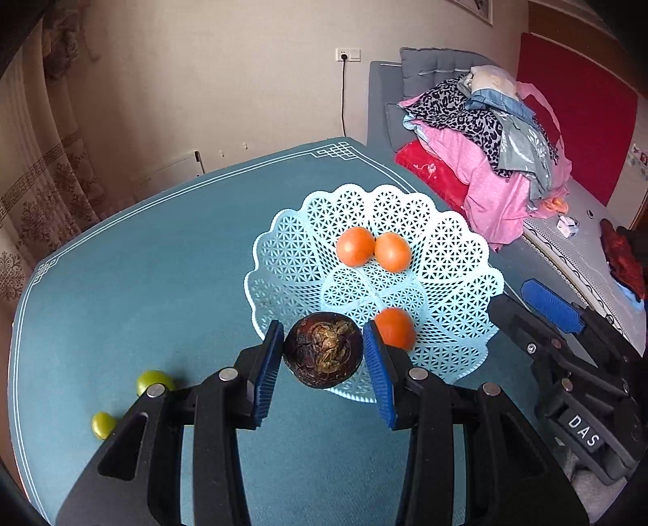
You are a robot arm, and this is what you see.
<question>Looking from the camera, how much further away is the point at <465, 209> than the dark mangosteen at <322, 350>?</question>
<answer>about 98.1 cm</answer>
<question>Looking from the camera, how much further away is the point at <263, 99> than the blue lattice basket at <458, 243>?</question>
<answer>about 88.7 cm</answer>
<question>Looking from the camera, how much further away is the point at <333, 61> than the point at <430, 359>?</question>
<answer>about 93.4 cm</answer>
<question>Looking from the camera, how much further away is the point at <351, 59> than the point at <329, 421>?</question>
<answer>about 96.3 cm</answer>
